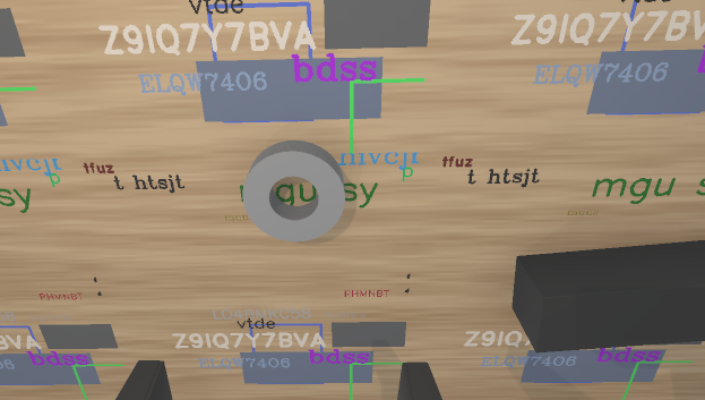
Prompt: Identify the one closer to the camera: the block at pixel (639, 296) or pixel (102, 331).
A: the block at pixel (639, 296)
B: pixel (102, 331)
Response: A

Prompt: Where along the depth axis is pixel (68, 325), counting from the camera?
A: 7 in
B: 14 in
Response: B

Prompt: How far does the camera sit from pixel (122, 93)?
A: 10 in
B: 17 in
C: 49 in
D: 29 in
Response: A

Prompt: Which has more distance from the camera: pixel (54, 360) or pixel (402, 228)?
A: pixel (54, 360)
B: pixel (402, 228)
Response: A

